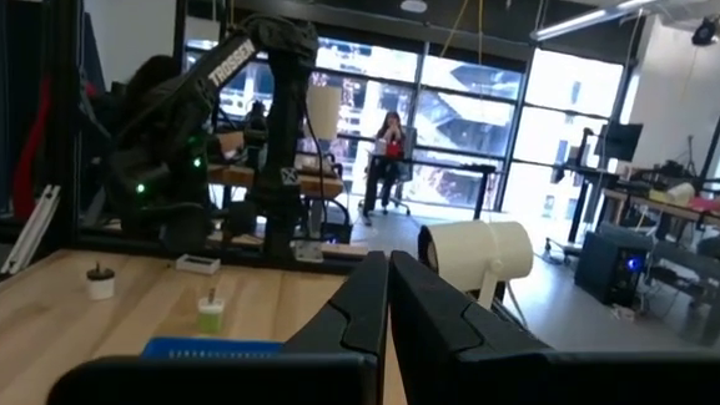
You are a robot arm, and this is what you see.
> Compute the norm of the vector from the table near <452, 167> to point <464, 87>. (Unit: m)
~0.838 metres
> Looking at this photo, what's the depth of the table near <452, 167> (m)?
Depth: 4.310 metres.
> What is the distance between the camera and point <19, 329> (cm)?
It's 44.6 centimetres away.
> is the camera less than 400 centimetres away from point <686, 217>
yes
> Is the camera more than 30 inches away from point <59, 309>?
no
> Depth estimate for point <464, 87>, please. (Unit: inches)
It's about 167.2 inches away.
